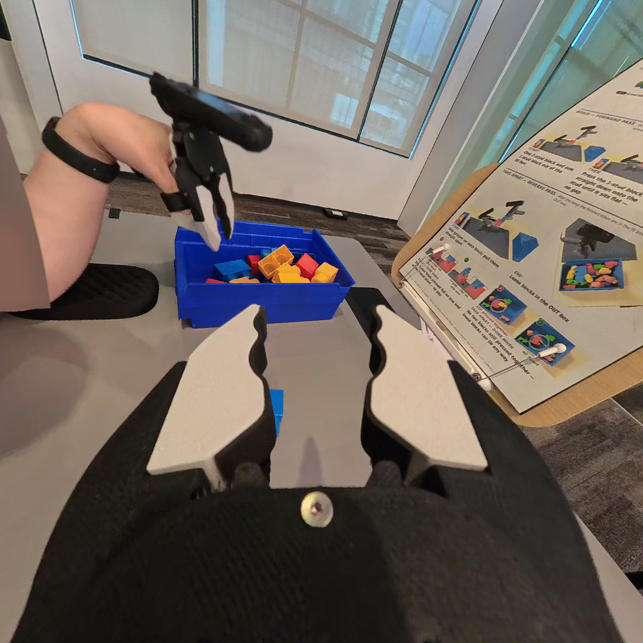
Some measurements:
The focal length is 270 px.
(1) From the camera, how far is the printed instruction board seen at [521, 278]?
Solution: About 0.341 m.
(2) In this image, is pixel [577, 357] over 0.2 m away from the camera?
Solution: Yes.
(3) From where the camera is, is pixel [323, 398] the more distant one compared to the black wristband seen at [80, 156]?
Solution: Yes.
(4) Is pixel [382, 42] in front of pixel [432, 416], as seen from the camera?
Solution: No.
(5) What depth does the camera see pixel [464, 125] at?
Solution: About 2.728 m.
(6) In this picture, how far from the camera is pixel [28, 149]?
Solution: About 1.893 m.
